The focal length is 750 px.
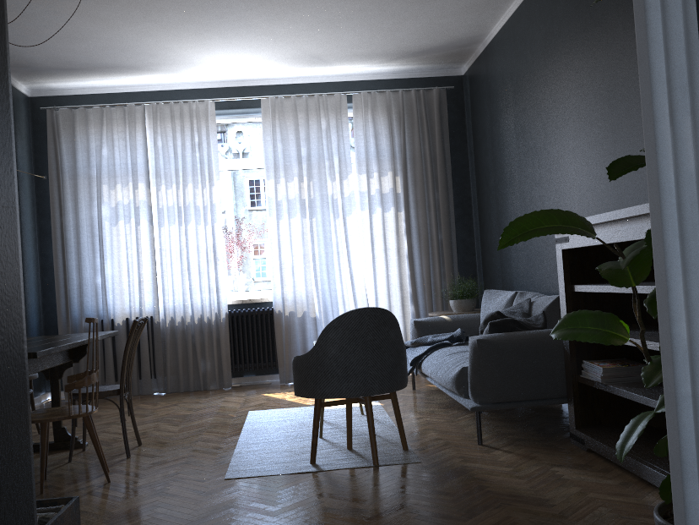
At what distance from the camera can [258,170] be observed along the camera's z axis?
7.64 meters

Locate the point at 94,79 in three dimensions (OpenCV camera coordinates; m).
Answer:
(-2.39, -1.72, 7.03)

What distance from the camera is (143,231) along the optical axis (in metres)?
7.19

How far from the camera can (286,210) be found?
23.8 ft

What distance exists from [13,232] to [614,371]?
2.81 metres

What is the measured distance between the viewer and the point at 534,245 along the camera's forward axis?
18.8ft

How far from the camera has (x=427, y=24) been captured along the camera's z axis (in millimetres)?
6134

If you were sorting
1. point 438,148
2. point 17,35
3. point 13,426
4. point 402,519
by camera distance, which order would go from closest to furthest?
point 13,426 → point 402,519 → point 17,35 → point 438,148

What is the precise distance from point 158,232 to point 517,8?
3812 millimetres

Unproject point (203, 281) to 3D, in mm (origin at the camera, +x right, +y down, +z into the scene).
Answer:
(-1389, 177, 7141)

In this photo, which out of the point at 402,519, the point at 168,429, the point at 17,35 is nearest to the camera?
the point at 402,519

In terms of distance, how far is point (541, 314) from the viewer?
4470 millimetres

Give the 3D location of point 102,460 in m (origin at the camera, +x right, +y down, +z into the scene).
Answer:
(-1.27, 1.02, 3.86)

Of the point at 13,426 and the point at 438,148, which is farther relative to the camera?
the point at 438,148

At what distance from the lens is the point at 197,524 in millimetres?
3068

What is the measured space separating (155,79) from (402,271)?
118 inches

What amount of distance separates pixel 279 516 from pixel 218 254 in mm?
4339

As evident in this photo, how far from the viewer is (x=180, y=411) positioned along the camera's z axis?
6007mm

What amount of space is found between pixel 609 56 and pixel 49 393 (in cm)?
581

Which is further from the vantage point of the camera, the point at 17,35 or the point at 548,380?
the point at 17,35

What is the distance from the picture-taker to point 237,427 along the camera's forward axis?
5.14 metres

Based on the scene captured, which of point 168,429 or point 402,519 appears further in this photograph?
point 168,429

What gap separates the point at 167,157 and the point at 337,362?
403cm
